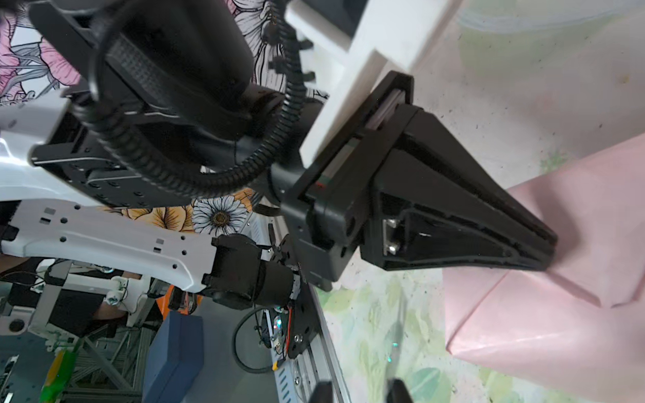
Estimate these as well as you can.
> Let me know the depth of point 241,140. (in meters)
About 0.185 m.
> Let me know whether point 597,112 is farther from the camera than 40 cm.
No.
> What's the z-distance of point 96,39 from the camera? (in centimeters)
About 14.7 cm.
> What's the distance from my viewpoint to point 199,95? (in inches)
About 6.3 in.
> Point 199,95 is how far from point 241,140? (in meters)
About 0.031 m.
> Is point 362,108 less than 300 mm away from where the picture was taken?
Yes.
